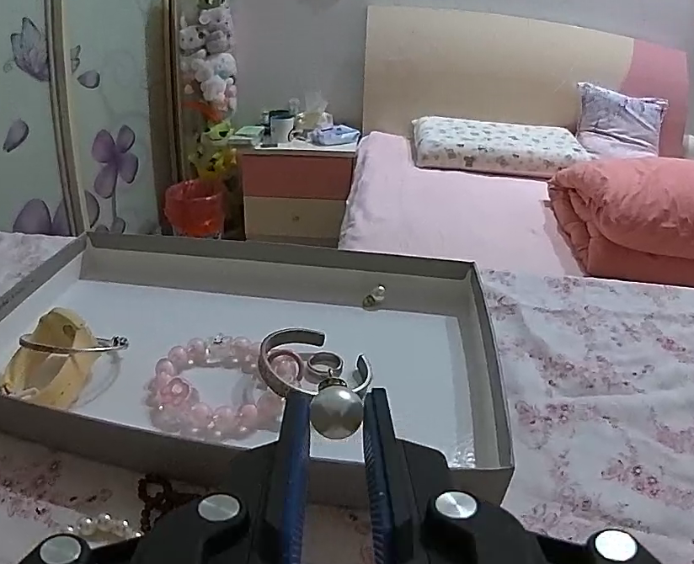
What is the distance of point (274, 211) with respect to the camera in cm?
207.1

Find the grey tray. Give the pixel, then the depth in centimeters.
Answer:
[170, 446], 21.7 centimeters

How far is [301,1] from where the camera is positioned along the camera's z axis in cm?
200.3

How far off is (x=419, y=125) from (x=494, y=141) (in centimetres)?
31.6

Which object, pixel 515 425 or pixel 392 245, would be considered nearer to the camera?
pixel 515 425

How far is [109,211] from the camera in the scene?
5.887 feet

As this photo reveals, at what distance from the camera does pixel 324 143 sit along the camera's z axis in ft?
6.52

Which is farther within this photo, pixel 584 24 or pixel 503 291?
pixel 584 24

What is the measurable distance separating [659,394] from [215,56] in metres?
2.08

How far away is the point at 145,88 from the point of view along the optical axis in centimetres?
195.3

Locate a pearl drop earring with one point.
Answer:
[336,414]

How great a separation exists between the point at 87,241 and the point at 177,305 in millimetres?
118

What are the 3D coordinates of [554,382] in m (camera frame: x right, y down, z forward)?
(0.133, 0.064, 0.310)

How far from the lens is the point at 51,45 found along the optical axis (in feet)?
4.30

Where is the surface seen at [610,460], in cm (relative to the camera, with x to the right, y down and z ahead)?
(14.5, 9.8, 24.8)

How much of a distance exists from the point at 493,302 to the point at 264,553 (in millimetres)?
356

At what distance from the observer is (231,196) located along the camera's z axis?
2.16 meters

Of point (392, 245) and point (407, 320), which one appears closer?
point (407, 320)

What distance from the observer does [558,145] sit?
5.949 ft
